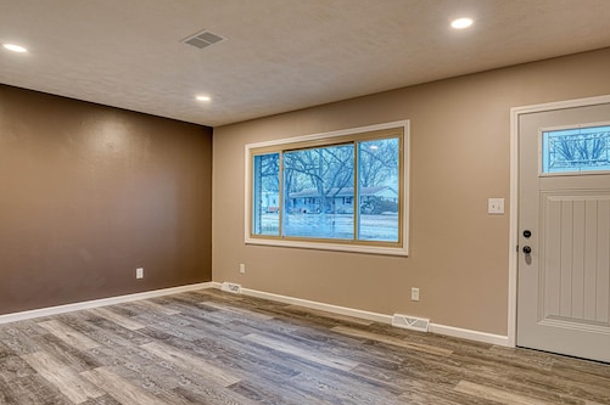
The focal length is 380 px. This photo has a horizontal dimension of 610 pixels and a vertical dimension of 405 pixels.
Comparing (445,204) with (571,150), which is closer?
(571,150)

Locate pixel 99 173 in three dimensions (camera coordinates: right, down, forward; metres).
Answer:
(-2.53, -0.35, 4.92)

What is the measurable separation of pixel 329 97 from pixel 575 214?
8.92 ft

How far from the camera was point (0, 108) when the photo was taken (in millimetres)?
4234

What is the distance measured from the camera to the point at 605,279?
2783 mm

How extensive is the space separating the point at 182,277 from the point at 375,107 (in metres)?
3.68

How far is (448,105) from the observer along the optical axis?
3.63m

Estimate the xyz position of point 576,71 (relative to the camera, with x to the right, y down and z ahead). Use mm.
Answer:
(2186, -1056, 2963)

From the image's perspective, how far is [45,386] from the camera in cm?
265

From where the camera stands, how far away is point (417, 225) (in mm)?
3808

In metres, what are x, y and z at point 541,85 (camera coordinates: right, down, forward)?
(2.00, -0.98, 3.12)

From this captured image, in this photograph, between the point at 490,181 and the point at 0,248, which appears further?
the point at 0,248

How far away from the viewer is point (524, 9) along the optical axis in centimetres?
237

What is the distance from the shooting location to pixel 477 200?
342 centimetres

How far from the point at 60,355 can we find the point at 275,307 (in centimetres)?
225

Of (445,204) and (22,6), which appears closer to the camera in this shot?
(22,6)

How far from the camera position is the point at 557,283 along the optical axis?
300 centimetres

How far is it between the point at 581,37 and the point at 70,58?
4.10 m

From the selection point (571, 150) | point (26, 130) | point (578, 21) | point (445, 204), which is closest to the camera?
point (578, 21)

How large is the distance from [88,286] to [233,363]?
8.96 feet

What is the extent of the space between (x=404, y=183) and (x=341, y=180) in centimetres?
91

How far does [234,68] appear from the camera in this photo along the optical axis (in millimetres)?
3588

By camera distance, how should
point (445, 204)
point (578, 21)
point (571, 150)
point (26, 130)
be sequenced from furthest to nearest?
point (26, 130)
point (445, 204)
point (571, 150)
point (578, 21)
